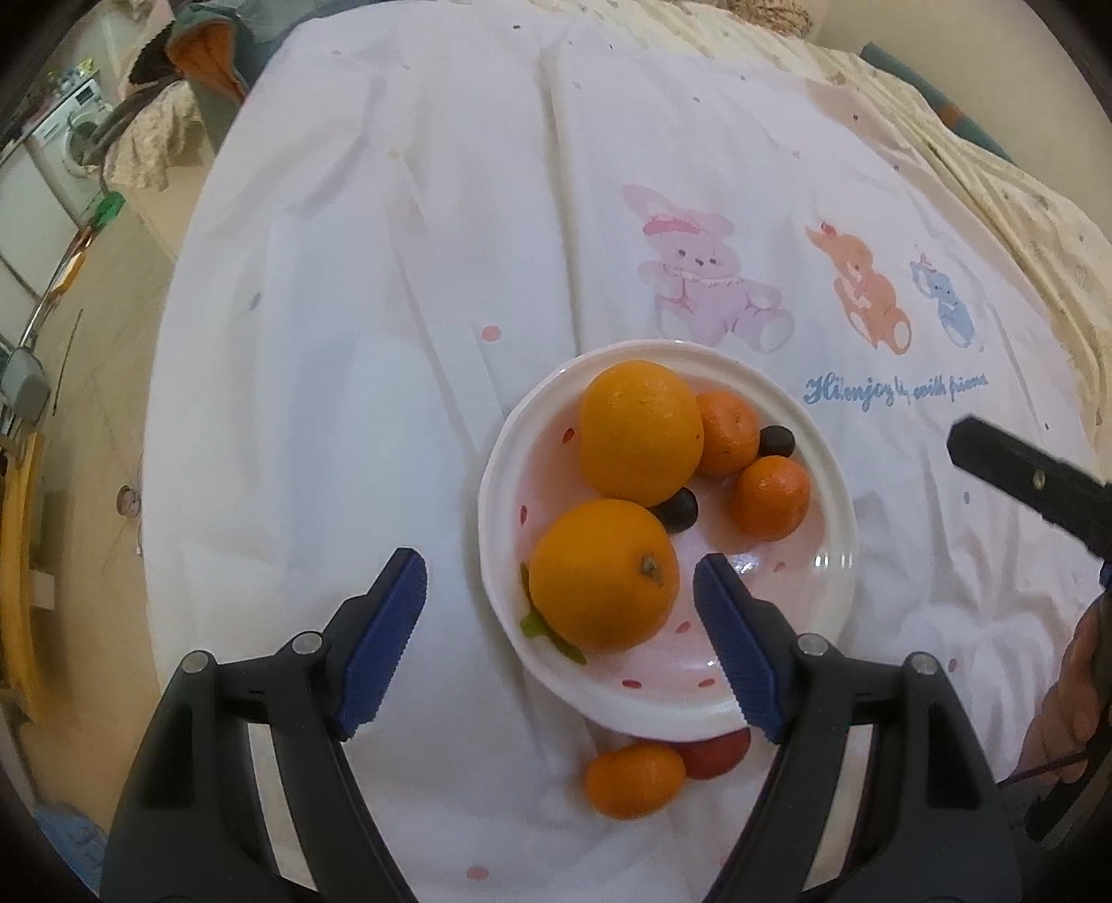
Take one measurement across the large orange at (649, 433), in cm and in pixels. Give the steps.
Actual size ≈ 5.2 cm
Opposite edges: (580, 433), (702, 433)
Apparent size = 702 - 580 = 122 px
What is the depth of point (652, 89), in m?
0.356
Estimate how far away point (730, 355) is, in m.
0.246
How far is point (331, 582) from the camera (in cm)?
15.5
